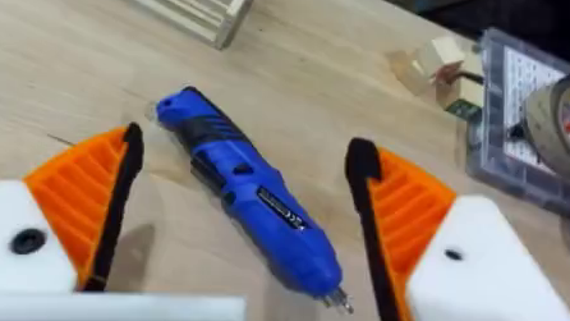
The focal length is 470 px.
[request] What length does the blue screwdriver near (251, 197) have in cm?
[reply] about 22.2 centimeters
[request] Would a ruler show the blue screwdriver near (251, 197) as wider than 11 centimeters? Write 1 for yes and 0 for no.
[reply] 0
